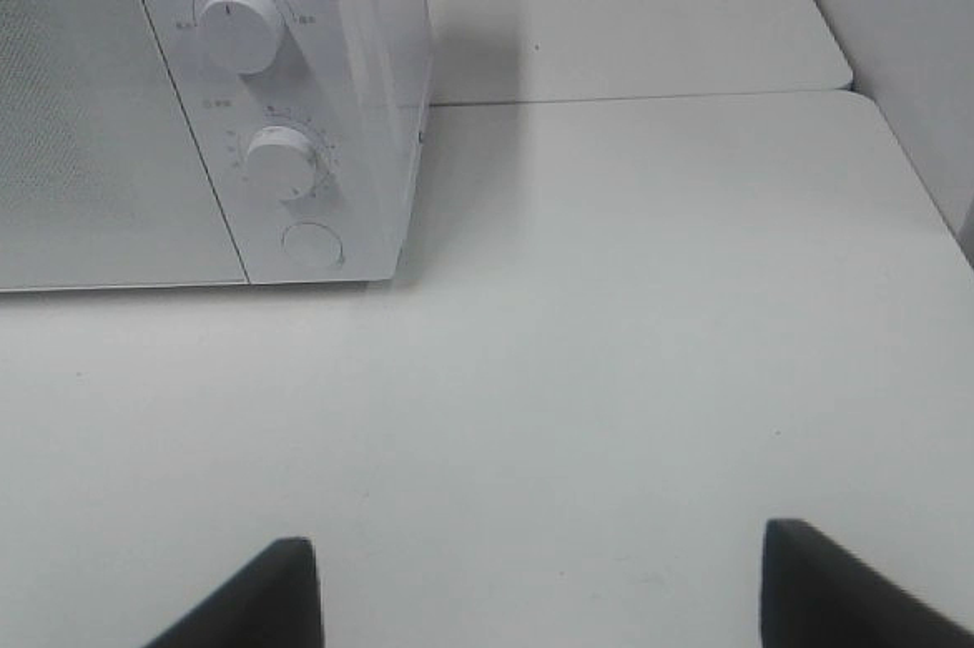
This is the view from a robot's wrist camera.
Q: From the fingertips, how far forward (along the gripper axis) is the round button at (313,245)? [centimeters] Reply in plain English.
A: Counting only the direction the gripper points, the round button at (313,245) is ahead of the jaw tips by 38.8 centimeters.
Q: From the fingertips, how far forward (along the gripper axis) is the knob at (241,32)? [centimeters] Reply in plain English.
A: Counting only the direction the gripper points, the knob at (241,32) is ahead of the jaw tips by 31.5 centimeters.
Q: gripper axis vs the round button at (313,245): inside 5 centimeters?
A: No.
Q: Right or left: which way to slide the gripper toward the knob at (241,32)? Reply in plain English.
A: To line up with the knob at (241,32), the gripper must shift left.
